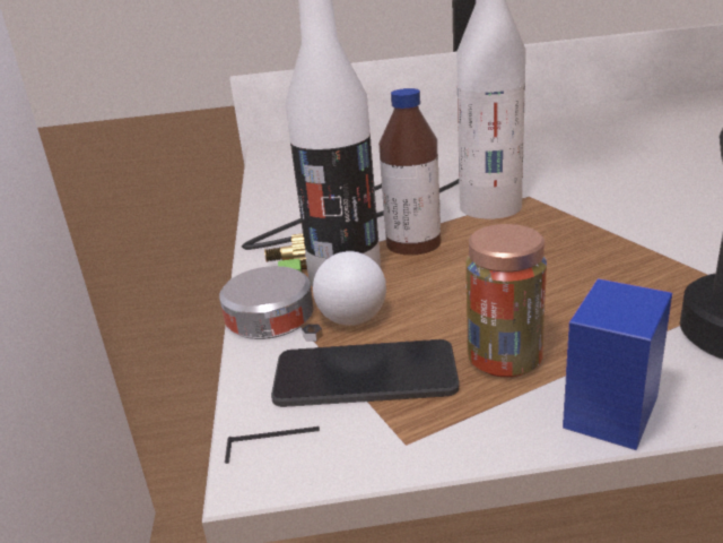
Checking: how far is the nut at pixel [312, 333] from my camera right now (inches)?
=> 24.0 inches
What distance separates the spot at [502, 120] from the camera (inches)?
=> 30.0 inches
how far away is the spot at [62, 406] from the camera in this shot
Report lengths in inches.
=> 43.6 inches
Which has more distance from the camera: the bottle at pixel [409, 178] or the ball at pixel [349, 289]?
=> the bottle
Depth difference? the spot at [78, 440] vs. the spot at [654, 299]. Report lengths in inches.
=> 27.4 inches
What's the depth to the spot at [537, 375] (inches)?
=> 21.4 inches
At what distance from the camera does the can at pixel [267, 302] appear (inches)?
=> 24.1 inches
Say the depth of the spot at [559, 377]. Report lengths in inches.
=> 21.2 inches
